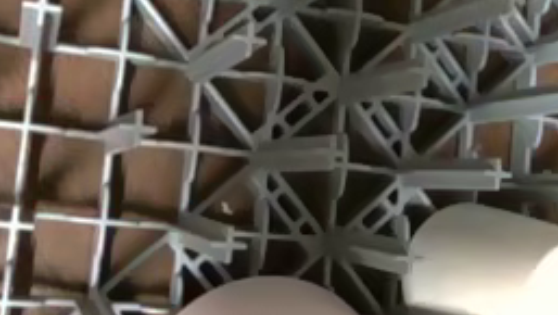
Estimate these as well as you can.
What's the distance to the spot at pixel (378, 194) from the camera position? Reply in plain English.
From where the picture was taken, the spot at pixel (378, 194) is about 36.0 cm away.
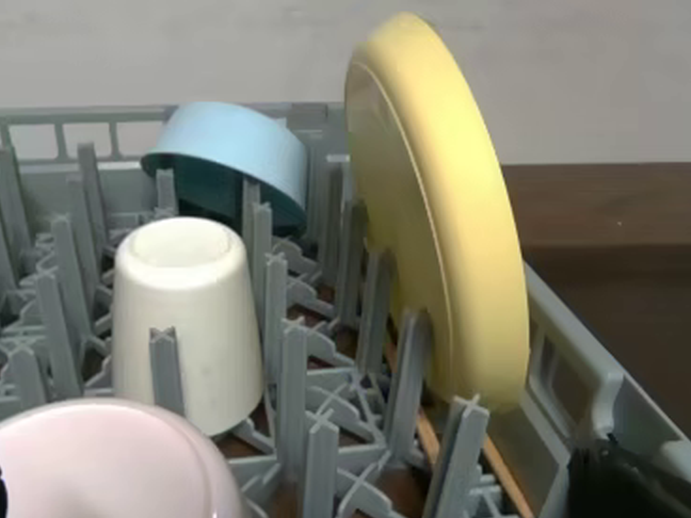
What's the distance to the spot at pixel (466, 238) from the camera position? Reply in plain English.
From where the picture was taken, the spot at pixel (466, 238) is about 21.1 cm away.
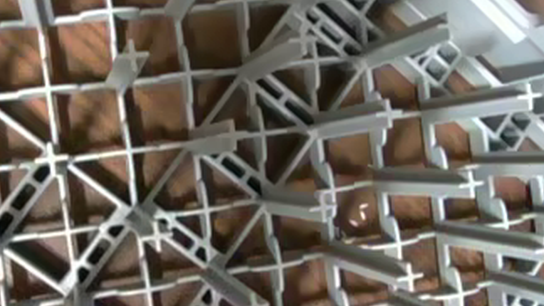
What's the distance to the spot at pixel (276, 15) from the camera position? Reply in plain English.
From where the picture was taken, the spot at pixel (276, 15) is about 33.1 cm away.
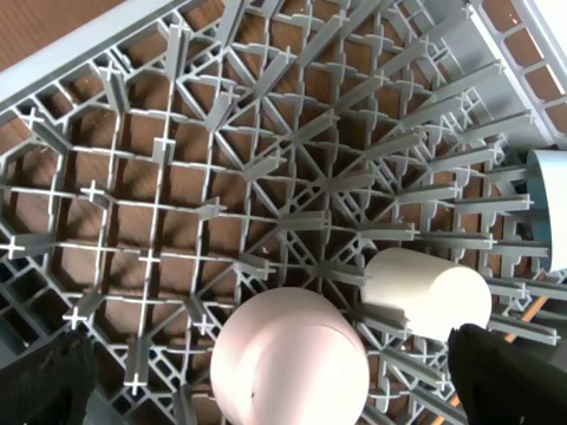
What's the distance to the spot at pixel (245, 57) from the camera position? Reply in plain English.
From where the picture was taken, the spot at pixel (245, 57) is about 34.2 cm away.
